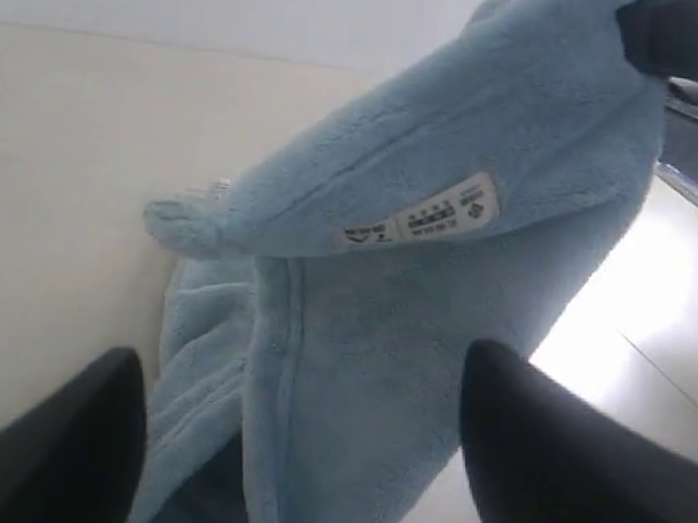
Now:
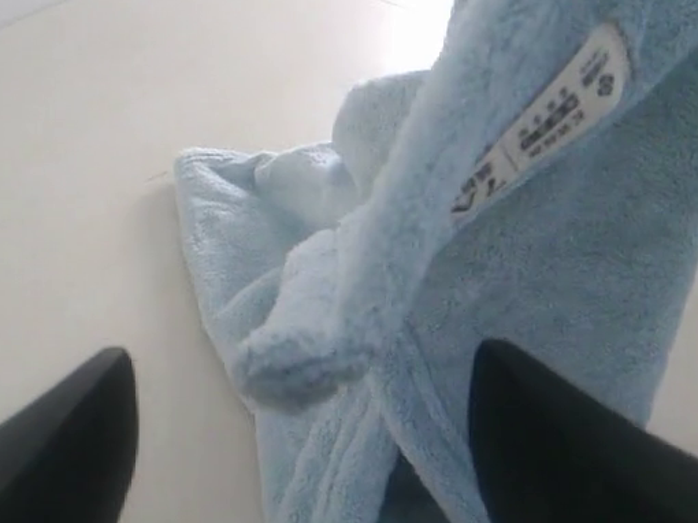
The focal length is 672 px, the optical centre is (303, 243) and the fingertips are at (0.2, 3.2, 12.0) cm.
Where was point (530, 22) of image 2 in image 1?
[396, 118]
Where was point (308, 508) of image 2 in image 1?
[165, 429]
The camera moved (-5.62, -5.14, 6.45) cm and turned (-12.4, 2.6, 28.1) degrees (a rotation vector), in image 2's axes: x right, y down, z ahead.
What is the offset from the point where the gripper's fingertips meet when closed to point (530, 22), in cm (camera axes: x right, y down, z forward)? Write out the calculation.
Match in image 1: (396, 118)
Lens distortion: small
With the camera's turn undone = (396, 118) rotated by (12.4, -2.6, -28.1) degrees = (261, -59)
Shift in x = 261 - 530 = -269 px
Pixels from centre = 261 - 303 = -42 px
Depth = (focal length * move right - pixels from centre * move ahead) / shift = (672 * (-5.62) - (-42) * 6.45) / (-269) = (-3776.64 - (-270.9)) / (-269) = -3505.74 / (-269) = 13.0 cm
Right of the camera = (x - centre x) * depth / focal length = (530 - 303) * 13.0 / 672 = 4.4 cm
Down from the camera = (y - centre y) * depth / focal length = (22 - 243) * 13.0 / 672 = -4.3 cm
Offset = (right, down, depth) - fingertips = (4.4, -4.3, 13.0) - (0.2, 3.2, 12.0) = (4.2, -7.5, 1.0) cm
If I closed now, would that point be between the fingertips? no
